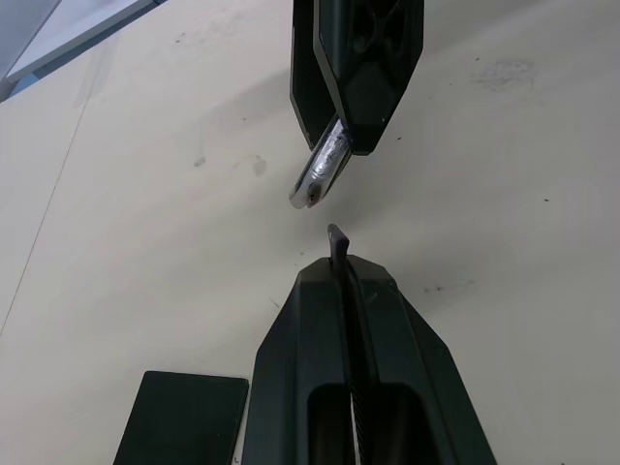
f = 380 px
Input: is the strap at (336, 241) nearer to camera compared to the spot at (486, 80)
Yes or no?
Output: Yes
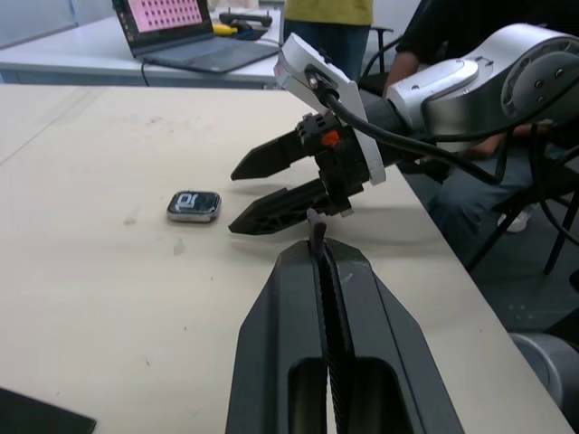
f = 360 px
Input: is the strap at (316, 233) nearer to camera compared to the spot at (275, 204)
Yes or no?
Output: Yes
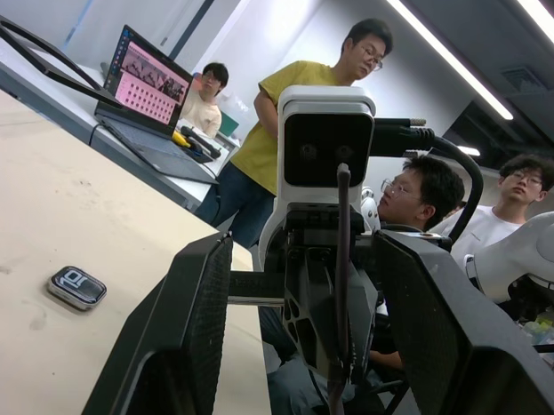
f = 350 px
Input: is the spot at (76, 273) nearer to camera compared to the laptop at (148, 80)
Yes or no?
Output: Yes
